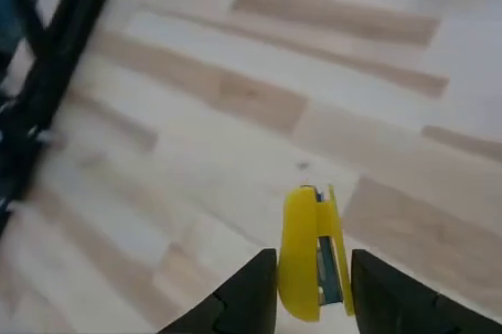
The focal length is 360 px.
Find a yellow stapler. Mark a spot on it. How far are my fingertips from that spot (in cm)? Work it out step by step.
Where the fingertips would meet: at (316, 264), depth ≈ 11.0 cm
Yellow stapler: at (312, 252), depth ≈ 10.3 cm
Forward = object depth − fingertip depth = 10.3 − 11.0 = -0.7 cm
Right of the fingertips ≈ -0.2 cm
Down from the fingertips ≈ -0.4 cm
Distance = √(forward² + right² + down²) = √((-0.7)² + (-0.2)² + (-0.4)²) = 0.8 cm
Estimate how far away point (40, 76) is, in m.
0.482
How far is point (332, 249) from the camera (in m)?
0.105
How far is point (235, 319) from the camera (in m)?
0.064
